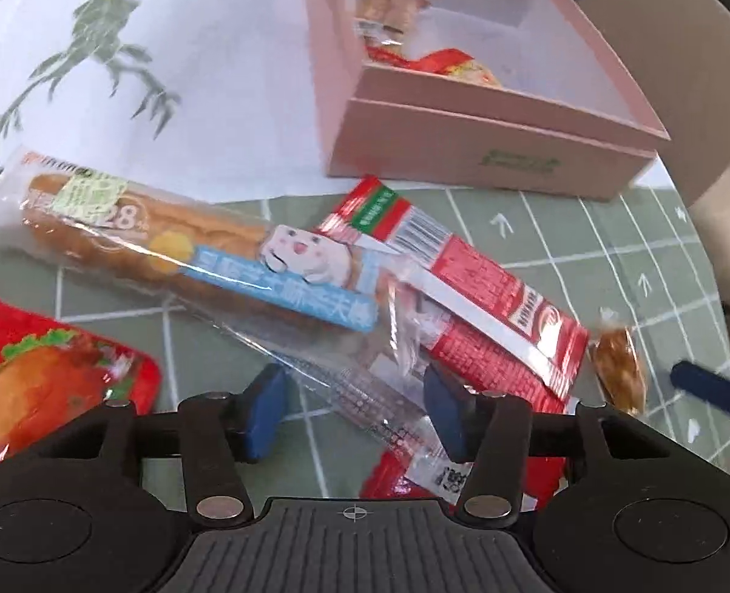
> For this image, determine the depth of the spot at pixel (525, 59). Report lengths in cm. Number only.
31.8
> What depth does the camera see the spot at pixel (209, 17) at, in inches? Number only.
9.6
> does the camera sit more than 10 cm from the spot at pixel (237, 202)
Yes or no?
yes
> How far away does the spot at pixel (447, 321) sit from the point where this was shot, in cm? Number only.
18.4
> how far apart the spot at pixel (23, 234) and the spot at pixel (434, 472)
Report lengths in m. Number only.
0.185
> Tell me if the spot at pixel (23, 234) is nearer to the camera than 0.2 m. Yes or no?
yes
